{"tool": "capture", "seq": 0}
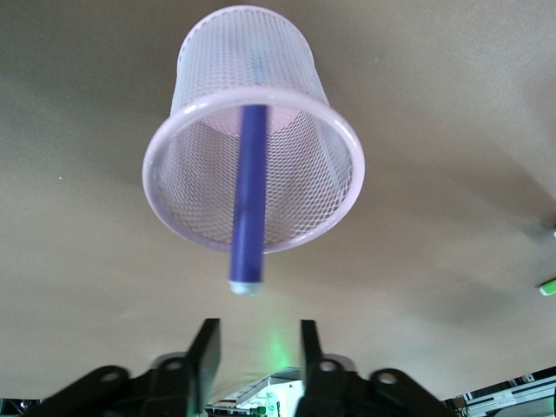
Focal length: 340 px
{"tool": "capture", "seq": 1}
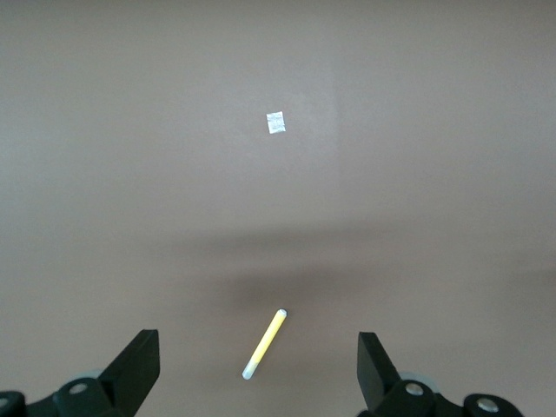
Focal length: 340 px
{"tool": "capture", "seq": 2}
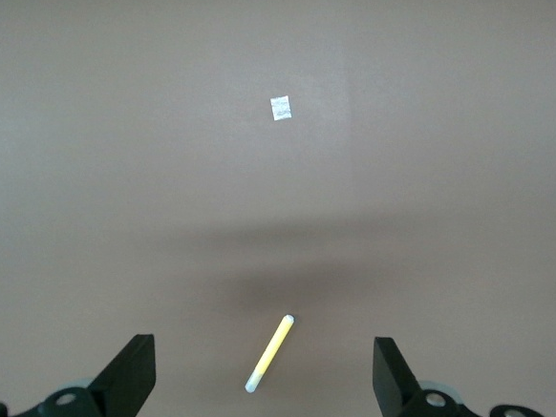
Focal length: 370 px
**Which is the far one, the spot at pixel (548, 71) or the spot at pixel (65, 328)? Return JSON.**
{"value": "spot at pixel (65, 328)"}

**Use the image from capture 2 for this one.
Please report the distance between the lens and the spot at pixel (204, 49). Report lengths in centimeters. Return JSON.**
{"value_cm": 49.1}

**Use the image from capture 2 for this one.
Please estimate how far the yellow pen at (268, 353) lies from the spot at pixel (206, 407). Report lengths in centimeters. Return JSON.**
{"value_cm": 13.8}

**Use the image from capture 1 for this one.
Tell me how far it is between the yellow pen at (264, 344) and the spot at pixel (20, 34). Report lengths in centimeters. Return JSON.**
{"value_cm": 59.4}

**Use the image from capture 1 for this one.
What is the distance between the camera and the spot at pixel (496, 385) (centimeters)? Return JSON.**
{"value_cm": 55.6}

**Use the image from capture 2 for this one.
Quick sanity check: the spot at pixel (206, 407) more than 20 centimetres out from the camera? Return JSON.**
{"value": true}

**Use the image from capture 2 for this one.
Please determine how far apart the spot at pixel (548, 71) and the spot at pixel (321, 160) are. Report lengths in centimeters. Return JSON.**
{"value_cm": 32.3}

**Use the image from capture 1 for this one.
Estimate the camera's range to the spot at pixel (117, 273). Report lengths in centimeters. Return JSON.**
{"value_cm": 54.1}

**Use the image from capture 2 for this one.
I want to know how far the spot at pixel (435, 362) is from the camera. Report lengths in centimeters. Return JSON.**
{"value_cm": 54.2}

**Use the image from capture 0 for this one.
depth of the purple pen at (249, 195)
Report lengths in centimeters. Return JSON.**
{"value_cm": 14.1}

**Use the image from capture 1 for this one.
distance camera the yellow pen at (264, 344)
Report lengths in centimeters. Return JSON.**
{"value_cm": 53.9}

